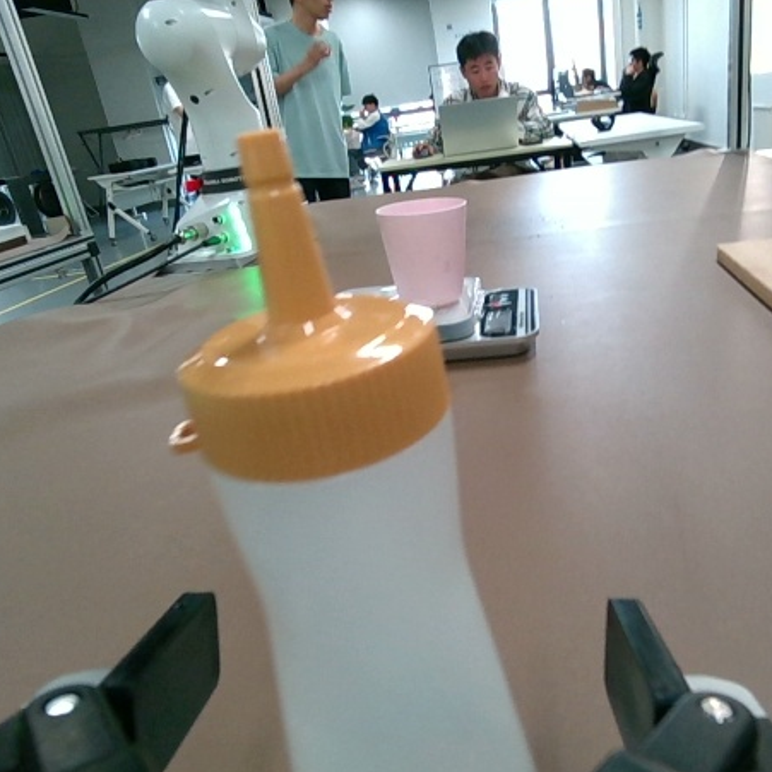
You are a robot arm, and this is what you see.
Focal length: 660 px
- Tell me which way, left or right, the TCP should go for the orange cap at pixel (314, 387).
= left
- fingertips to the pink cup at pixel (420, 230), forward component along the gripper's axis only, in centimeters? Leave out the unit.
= 38.7
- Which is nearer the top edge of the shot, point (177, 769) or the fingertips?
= the fingertips
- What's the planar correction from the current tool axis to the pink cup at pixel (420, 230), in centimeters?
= left 1.9, up 12.8
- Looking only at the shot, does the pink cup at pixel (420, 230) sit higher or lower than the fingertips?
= higher
